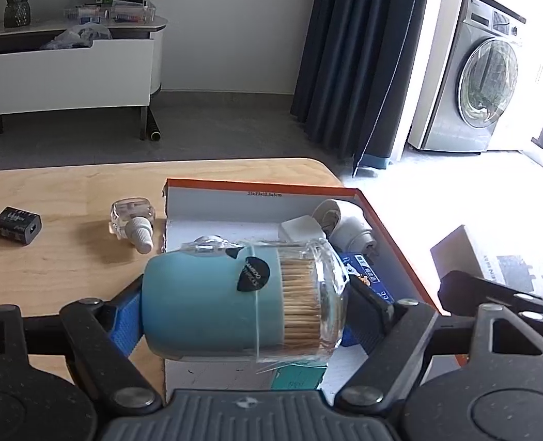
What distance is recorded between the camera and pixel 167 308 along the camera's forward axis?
0.115 metres

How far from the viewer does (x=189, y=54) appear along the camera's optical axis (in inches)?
61.09

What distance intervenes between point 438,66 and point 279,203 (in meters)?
1.480

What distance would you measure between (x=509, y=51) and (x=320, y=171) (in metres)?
1.711

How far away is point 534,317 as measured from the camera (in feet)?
0.320

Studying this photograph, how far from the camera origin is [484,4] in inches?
53.66

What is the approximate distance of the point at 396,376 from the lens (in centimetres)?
6.7

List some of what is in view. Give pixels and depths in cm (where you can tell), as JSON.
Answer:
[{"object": "toothpick jar", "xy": [246, 298], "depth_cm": 11.7}, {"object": "orange-rimmed box", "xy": [399, 243]}]

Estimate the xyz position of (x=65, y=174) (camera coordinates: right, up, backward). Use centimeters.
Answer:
(-27.0, 5.8, -45.4)

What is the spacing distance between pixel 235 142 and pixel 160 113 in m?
0.391

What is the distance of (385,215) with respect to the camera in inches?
49.68

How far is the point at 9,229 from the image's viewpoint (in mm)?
328

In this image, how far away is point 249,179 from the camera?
20.69 inches

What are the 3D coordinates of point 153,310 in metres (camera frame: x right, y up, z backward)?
(-0.037, -0.029, -0.115)

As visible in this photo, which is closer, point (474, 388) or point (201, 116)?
point (474, 388)

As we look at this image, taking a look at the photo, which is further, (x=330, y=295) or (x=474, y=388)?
(x=330, y=295)

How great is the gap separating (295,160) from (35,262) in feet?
1.332

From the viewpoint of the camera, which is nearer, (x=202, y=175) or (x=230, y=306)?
(x=230, y=306)
